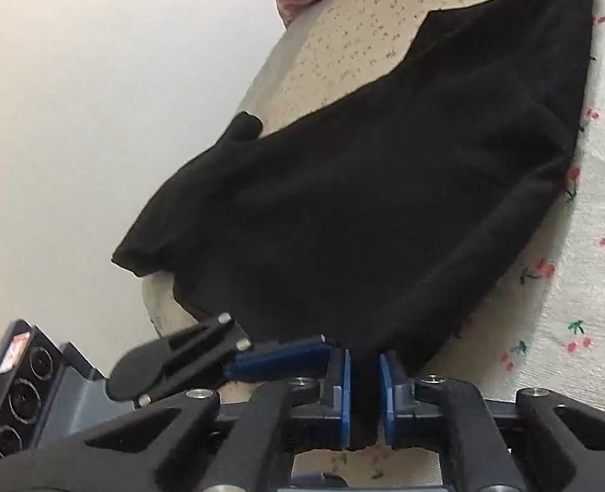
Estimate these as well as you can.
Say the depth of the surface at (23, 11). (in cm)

About 126.4 cm.

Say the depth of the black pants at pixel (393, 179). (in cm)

About 30.2 cm.

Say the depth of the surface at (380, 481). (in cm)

About 19.7 cm.

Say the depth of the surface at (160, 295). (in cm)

About 72.9 cm.

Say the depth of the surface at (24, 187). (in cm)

About 133.1 cm.

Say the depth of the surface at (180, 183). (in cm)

About 75.6 cm.

